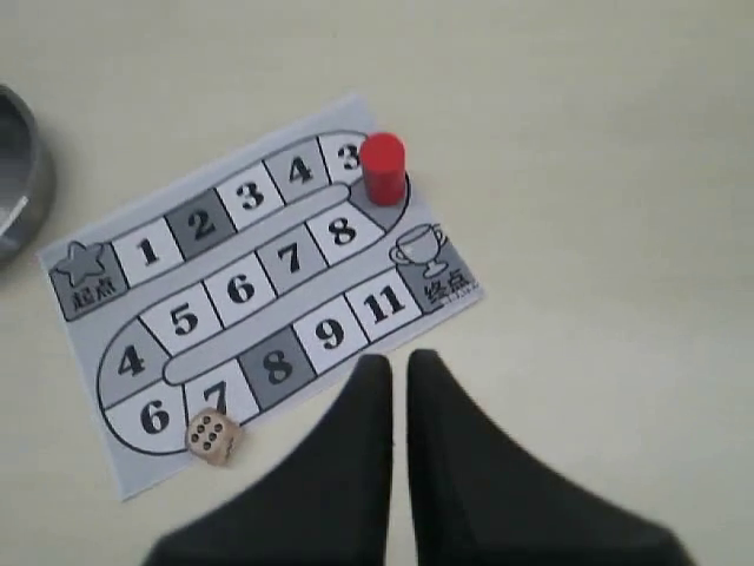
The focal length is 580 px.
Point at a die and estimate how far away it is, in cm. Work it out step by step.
Position in the image: (213, 435)
Edges: (189, 423), (234, 449)
Size in the image = √((234 - 189)² + (449 - 423)²) = 52 px
True size ≈ 3.6 cm
Distance = focal length × true size / size in the image = 580 × 3.6 / 52 = 40.2 cm
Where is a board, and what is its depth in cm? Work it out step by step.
Position in the image: (231, 294)
Edges: (83, 375), (416, 190)
Size in the image = √((416 - 83)² + (375 - 190)²) = 381 px
True size ≈ 29.3 cm
Distance = focal length × true size / size in the image = 580 × 29.3 / 381 = 44.6 cm
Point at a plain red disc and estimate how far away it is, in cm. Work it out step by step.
Position in the image: (383, 152)
Edges: (363, 169), (404, 169)
Size in the image = 404 - 363 = 41 px
True size ≈ 3.0 cm
Distance = focal length × true size / size in the image = 580 × 3.0 / 41 = 42.4 cm
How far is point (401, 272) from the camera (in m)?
0.453
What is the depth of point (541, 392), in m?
0.415
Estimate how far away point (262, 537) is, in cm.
5.6
